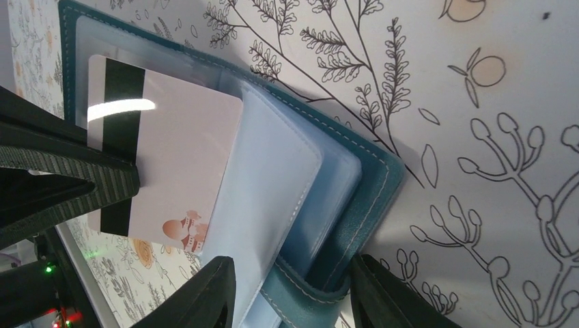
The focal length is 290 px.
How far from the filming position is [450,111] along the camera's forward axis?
7.3cm

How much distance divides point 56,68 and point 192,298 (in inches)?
12.75

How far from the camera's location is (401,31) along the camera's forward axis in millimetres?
78

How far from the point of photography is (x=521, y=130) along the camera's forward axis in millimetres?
65

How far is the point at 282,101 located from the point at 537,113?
7.0 cm

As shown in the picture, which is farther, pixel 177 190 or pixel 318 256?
pixel 177 190

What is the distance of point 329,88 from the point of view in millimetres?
95

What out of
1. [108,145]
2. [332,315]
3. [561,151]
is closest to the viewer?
[561,151]

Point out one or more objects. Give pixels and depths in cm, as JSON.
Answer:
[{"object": "card holder", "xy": [369, 198], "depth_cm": 8.4}, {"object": "pale credit card", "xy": [177, 157], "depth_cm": 12.1}, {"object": "bench", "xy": [478, 137], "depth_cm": 7.1}]

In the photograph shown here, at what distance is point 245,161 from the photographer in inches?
4.19

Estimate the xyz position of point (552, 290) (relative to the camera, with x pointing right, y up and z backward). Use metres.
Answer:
(0.059, -0.028, -0.066)

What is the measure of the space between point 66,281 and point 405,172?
15.83 inches

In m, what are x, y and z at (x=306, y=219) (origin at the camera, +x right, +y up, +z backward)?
(0.005, -0.016, -0.092)

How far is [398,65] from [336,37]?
2.2 centimetres

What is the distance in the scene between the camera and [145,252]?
207 mm

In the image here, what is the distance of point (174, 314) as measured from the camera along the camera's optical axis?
5.8 cm

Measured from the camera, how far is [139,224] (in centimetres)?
13.8

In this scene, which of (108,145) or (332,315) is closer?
(332,315)
